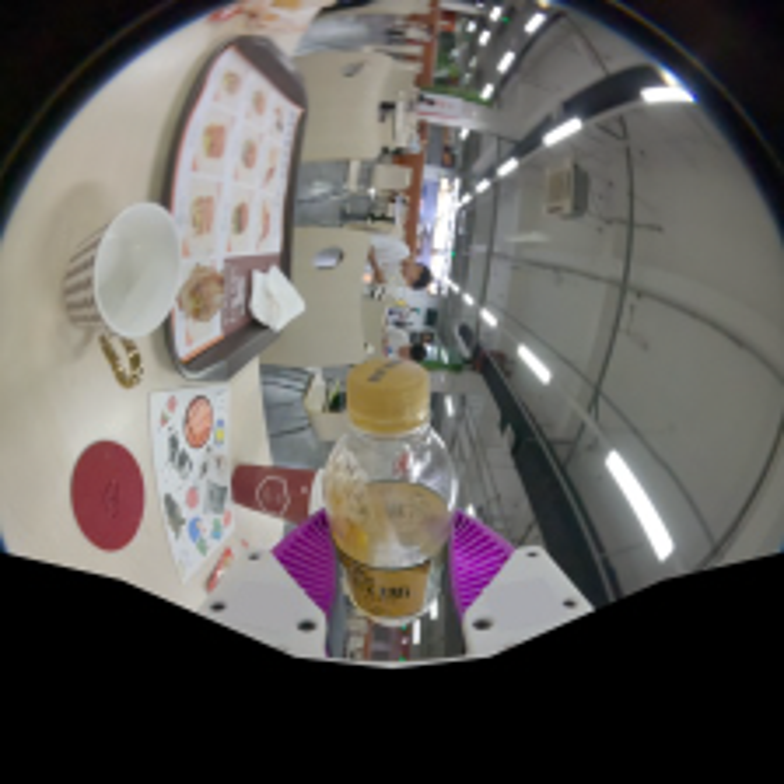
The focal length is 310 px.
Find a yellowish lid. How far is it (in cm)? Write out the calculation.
Pixel: (383, 397)
Edge pixels: (348, 395), (428, 395)
Size in pixels = 428 − 348 = 80 px
True size ≈ 2.4 cm
Depth = focal length × true size ÷ size in pixels = 310 × 2.4 ÷ 80 = 9.3 cm
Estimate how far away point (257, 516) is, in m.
0.45
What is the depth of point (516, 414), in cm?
482.3
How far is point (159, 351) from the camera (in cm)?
20.6
